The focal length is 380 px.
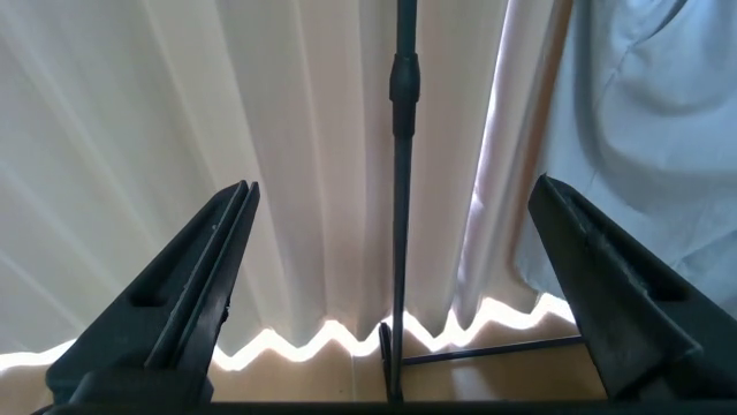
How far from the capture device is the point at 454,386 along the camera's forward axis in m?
0.911

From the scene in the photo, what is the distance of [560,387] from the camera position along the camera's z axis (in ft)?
2.935

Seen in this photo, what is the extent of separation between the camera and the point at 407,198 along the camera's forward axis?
0.427 metres

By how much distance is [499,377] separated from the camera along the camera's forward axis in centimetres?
92.2

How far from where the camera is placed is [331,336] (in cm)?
97.7
